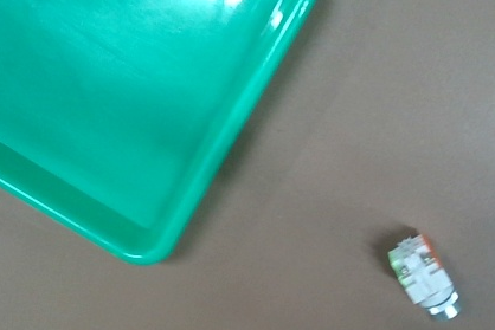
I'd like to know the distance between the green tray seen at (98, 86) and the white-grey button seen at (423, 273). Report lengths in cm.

26.7 centimeters

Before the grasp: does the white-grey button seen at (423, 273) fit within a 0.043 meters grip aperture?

Yes

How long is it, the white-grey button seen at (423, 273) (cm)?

6.8 centimeters

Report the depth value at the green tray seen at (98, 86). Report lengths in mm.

328 millimeters

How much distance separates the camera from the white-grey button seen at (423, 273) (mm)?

322 millimeters

